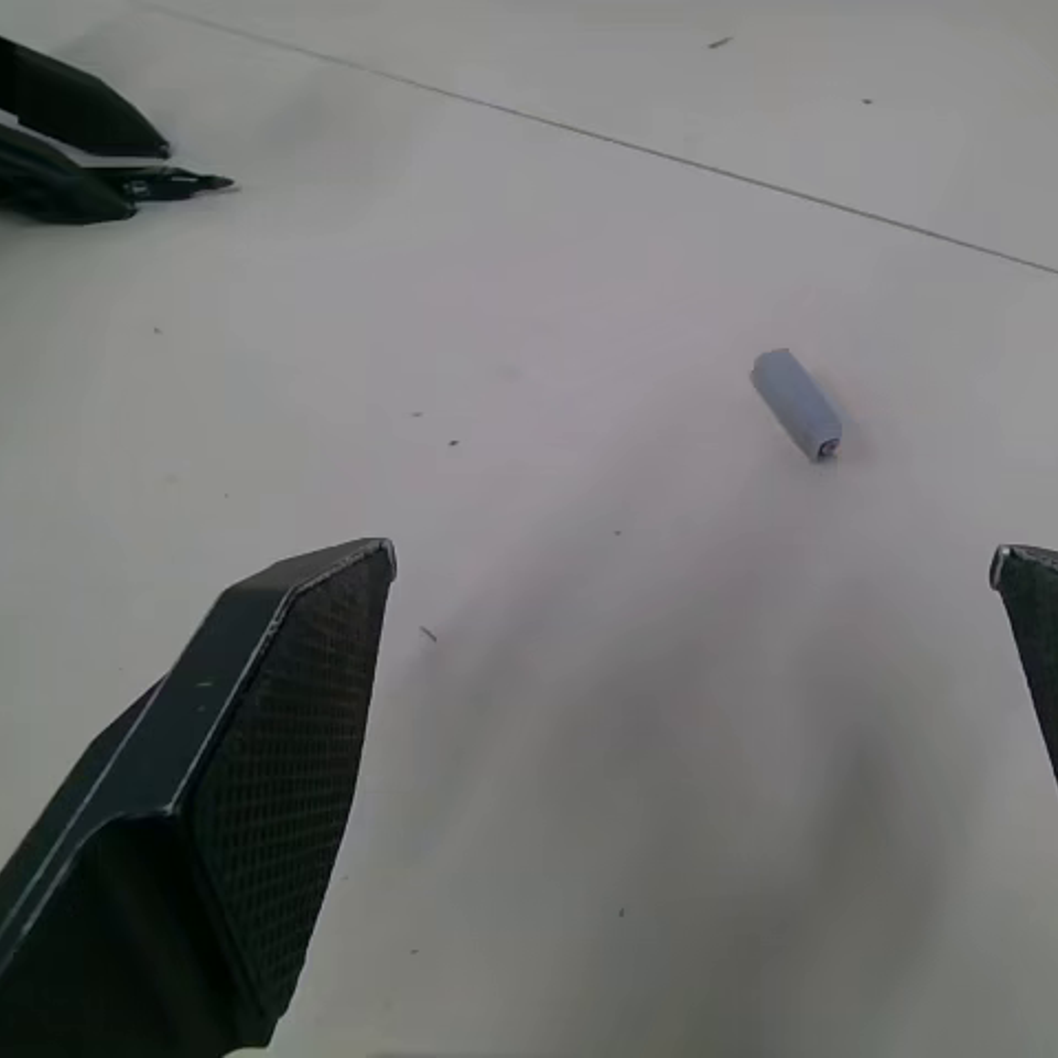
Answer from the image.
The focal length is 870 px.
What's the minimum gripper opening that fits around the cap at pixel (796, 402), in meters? 0.013 meters
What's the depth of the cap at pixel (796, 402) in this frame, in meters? Around 0.210 meters.
